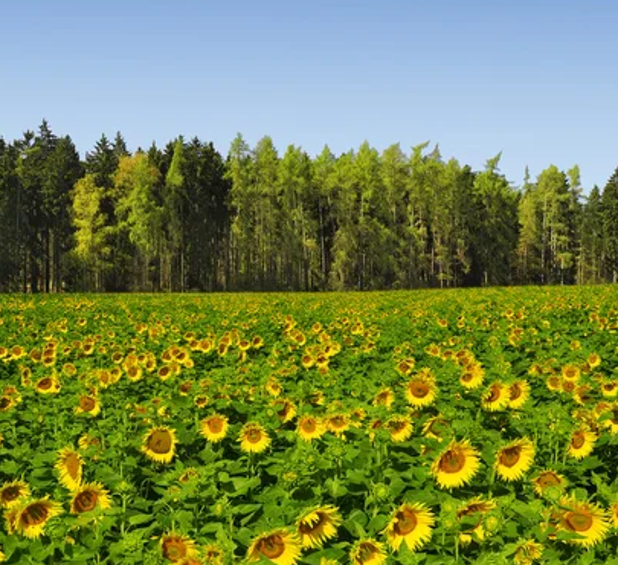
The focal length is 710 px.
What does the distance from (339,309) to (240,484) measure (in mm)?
17695

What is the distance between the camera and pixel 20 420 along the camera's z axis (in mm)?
6793

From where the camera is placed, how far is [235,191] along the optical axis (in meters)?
68.2

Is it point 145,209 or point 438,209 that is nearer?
point 145,209

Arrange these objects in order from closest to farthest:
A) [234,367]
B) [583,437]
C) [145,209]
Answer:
1. [583,437]
2. [234,367]
3. [145,209]

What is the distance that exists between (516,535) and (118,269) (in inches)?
2609

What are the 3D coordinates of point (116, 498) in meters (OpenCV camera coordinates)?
(-1.22, 1.36, 4.58)

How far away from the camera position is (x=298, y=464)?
14.4ft

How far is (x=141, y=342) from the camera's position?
433 inches

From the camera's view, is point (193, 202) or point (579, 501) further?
point (193, 202)

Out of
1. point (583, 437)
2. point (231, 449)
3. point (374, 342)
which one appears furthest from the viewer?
point (374, 342)

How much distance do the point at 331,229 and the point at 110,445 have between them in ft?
230

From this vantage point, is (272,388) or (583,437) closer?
(583,437)

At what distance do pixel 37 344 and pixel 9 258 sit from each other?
194ft

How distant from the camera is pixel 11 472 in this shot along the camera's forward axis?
16.7ft

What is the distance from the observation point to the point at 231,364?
9266 mm

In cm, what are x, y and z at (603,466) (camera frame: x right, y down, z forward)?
(205, 127, 511)

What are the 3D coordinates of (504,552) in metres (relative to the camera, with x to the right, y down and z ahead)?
(0.82, 1.12, 3.10)

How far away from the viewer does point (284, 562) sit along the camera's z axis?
3.00 m

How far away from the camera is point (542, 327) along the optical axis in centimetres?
1261

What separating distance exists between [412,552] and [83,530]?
182 cm

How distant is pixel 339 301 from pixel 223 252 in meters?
47.5

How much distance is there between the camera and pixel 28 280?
7728cm
